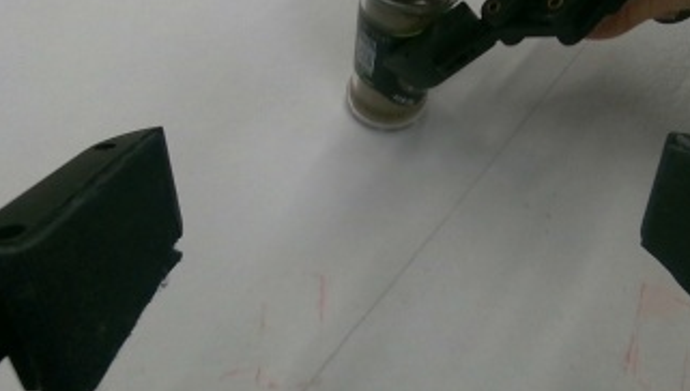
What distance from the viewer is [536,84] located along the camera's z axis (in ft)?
0.817

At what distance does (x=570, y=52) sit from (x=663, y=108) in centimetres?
6.0

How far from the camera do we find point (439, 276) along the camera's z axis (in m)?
0.193

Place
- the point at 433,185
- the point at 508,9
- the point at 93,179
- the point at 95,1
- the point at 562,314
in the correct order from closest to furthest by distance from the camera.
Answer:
the point at 93,179 → the point at 508,9 → the point at 562,314 → the point at 433,185 → the point at 95,1

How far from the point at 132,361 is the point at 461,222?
0.140m

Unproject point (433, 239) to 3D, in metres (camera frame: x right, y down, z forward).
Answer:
(0.039, 0.019, 0.201)

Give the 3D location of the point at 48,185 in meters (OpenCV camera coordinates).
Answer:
(-0.042, -0.001, 0.069)

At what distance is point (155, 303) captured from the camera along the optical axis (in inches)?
7.23

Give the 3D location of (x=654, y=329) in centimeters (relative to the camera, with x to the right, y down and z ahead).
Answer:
(12.9, 5.6, 18.4)

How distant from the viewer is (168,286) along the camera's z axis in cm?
18.7

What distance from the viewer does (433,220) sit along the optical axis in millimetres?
205

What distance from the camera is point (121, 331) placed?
74mm

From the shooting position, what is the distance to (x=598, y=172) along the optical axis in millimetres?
221

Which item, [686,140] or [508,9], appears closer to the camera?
[686,140]

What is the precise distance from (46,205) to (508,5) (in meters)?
0.147

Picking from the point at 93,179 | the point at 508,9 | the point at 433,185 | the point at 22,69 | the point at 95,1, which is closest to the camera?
the point at 93,179

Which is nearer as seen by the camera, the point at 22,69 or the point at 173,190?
the point at 173,190

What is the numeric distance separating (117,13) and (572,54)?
0.258 m

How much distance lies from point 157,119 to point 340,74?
0.304 feet

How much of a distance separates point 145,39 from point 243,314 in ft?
0.527

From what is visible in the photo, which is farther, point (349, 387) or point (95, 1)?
point (95, 1)

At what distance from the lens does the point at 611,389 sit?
0.172m

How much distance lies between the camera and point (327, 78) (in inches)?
9.61
